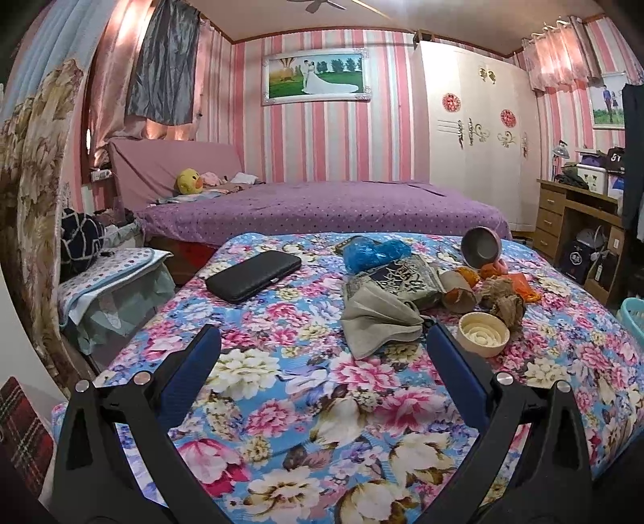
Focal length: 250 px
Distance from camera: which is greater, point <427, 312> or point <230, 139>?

point <230, 139>

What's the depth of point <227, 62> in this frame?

approx. 235.8cm

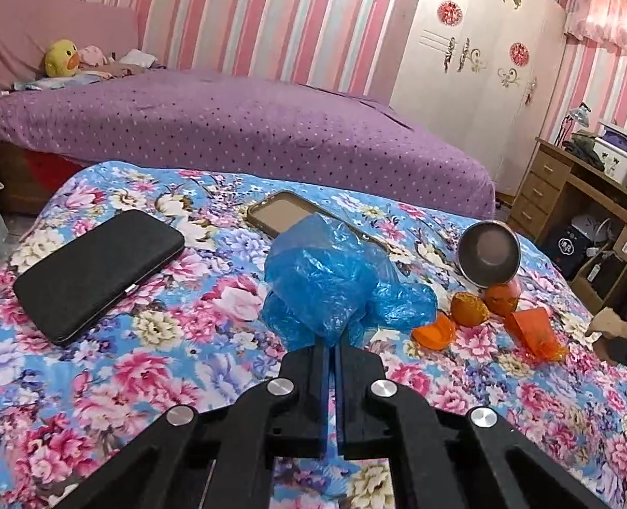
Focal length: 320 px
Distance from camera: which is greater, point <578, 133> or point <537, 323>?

point <578, 133>

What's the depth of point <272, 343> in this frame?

approx. 22.1cm

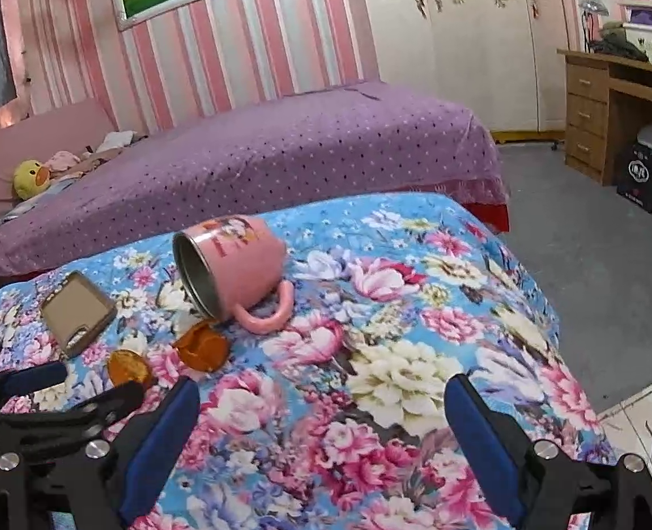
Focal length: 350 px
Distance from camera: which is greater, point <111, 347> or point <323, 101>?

point <323, 101>

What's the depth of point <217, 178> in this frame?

approx. 89.2cm

